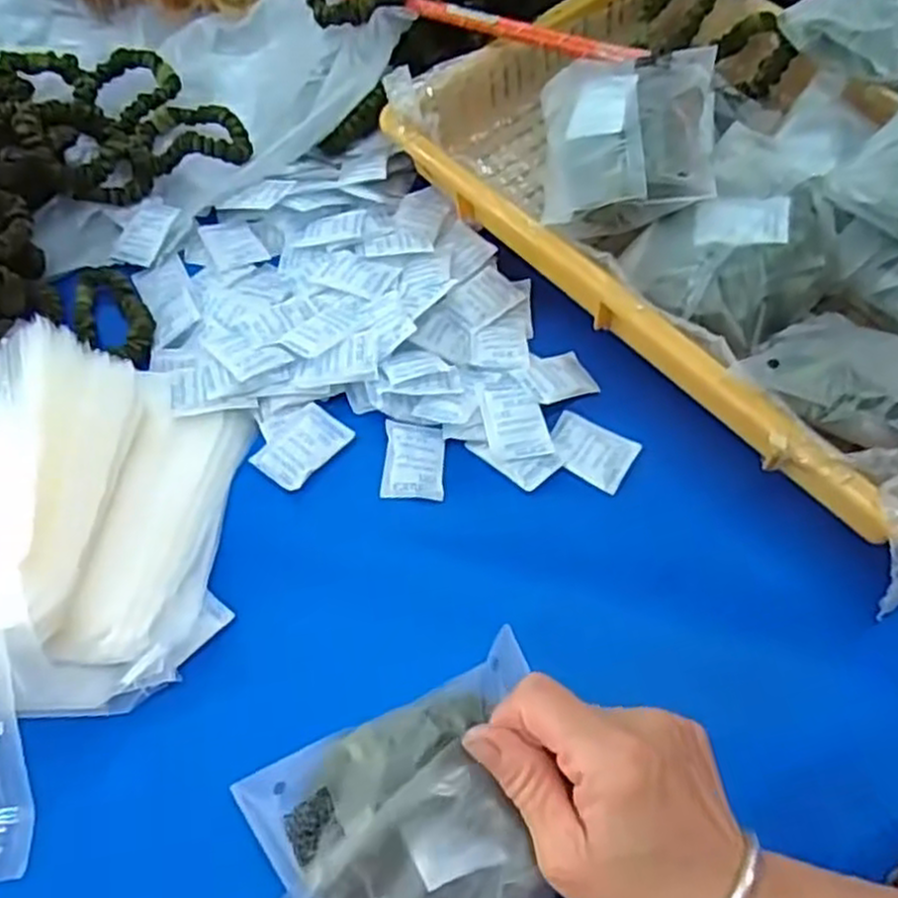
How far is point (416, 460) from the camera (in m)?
0.401
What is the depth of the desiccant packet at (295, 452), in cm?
41.3
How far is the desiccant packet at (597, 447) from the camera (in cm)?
41.1
